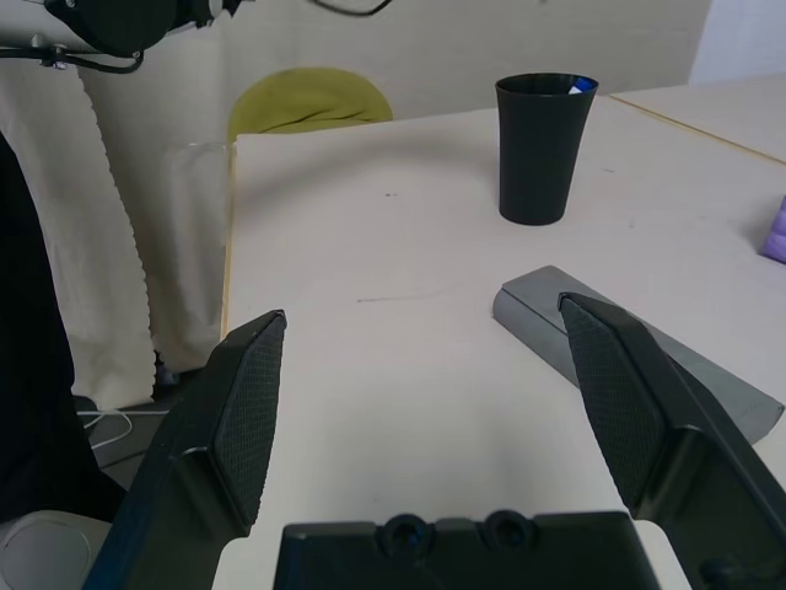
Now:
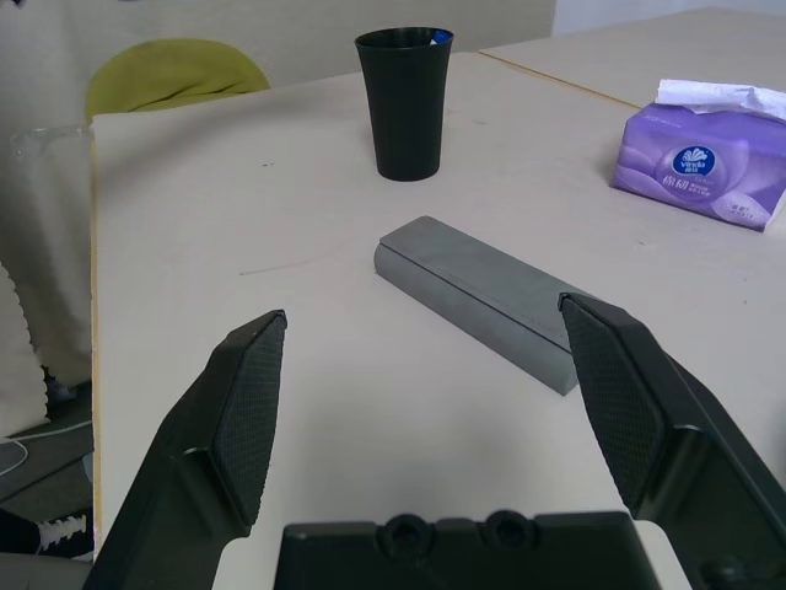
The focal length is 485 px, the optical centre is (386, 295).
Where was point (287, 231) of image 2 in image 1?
[406, 264]
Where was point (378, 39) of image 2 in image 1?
[519, 84]
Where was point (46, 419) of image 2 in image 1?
[150, 399]
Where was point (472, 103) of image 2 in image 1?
[602, 150]
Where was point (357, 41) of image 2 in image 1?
[498, 84]
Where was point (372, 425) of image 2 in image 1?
[480, 479]
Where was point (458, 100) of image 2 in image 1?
[588, 145]
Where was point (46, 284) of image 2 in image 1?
[169, 278]
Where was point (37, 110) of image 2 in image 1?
[188, 124]
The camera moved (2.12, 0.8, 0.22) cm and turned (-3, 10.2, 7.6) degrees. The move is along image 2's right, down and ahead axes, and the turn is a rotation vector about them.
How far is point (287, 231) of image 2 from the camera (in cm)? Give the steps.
In image 1: (406, 264)
Lens distortion: small
Without the rotation = (406, 264) rotated by (3, -10.2, -7.6) degrees = (313, 241)
Disparity in x = 313 − 287 = 26 px
Pixels from centre = 313 − 386 = -73 px
Depth = (focal length × move right − pixels from centre × move ahead) ÷ disparity = (485 × 2.12 − (-73) × 0.22) ÷ 26 = (1028.2 − (-16.06)) ÷ 26 = 1044.26 ÷ 26 = 40.2 cm
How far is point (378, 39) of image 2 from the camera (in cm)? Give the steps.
In image 1: (519, 84)
Lens distortion: small
Without the rotation = (519, 84) rotated by (3, -10.2, -7.6) degrees = (402, 49)
Disparity in x = 402 − 378 = 24 px
Pixels from centre = 402 − 386 = 16 px
Depth = (focal length × move right − pixels from centre × move ahead) ÷ disparity = (485 × 2.12 − 16 × 0.22) ÷ 24 = (1028.2 − 3.52) ÷ 24 = 1024.68 ÷ 24 = 42.7 cm
